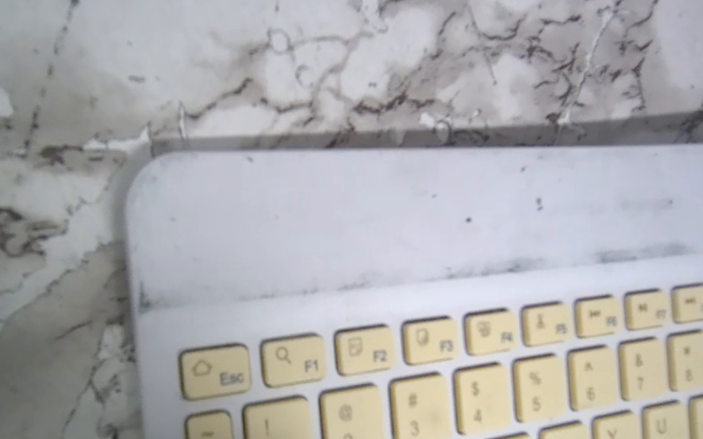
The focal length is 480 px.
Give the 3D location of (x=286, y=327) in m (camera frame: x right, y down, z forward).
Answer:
(-0.013, 0.020, 0.093)

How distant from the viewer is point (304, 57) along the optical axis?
11.1 centimetres

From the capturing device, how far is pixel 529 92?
147mm

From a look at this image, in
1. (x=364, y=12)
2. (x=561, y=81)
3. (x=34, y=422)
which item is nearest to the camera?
(x=34, y=422)

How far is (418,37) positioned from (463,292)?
5.8cm

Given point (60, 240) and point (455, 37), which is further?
point (455, 37)

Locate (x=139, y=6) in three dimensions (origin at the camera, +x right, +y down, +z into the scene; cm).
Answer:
(-4.1, -3.8, 9.3)

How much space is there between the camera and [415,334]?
106mm

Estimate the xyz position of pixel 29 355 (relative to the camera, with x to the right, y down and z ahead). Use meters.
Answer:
(-0.056, 0.022, 0.074)

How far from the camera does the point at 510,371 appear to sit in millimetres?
117

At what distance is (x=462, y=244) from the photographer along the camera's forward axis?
116 millimetres

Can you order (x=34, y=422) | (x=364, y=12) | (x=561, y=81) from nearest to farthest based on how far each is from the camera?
1. (x=34, y=422)
2. (x=364, y=12)
3. (x=561, y=81)

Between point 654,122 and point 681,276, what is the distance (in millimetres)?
50

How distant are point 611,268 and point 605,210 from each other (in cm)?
1.4

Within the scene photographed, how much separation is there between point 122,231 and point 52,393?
3.1 centimetres

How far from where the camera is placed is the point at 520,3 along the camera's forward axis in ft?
0.484

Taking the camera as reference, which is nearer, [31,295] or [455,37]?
[31,295]

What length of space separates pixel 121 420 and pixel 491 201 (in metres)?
0.092

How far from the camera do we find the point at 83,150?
0.276ft

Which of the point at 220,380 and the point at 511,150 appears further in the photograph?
the point at 511,150

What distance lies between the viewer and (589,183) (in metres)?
0.137

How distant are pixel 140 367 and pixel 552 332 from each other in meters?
0.094

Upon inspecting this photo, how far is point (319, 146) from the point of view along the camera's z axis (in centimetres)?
11.1
